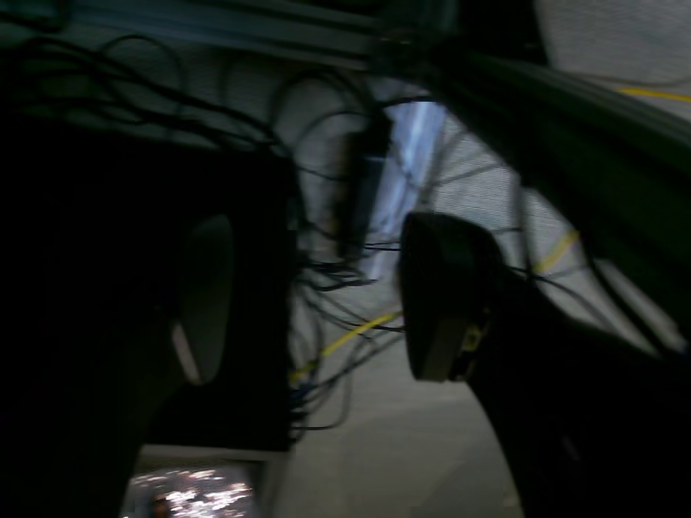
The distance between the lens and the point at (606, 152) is 0.212 meters.
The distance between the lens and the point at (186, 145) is 0.603 meters.
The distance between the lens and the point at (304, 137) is 0.621 meters.
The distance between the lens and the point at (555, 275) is 0.774 meters.
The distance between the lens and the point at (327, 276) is 0.749 meters.
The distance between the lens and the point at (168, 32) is 0.497 meters.
